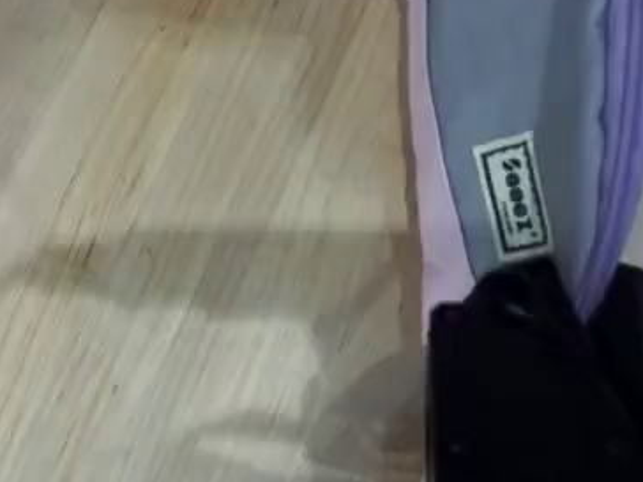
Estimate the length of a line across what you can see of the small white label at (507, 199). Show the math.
Physical span ≈ 1.7 cm
Endpoints: (485, 204), (540, 192)
Span in the image = √((540 - 485)² + (204 - 192)²) = 56 px
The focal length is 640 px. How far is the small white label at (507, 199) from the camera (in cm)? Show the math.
Depth = focal length · physical span / span in the image = 640 · 1.7 / 56 = 19.4 cm
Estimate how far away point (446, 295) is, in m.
0.209
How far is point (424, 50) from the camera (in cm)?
21.5
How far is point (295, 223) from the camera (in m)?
0.250
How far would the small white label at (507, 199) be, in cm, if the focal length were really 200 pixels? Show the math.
Depth = focal length · physical span / span in the image = 200 · 1.7 / 56 = 6.1 cm
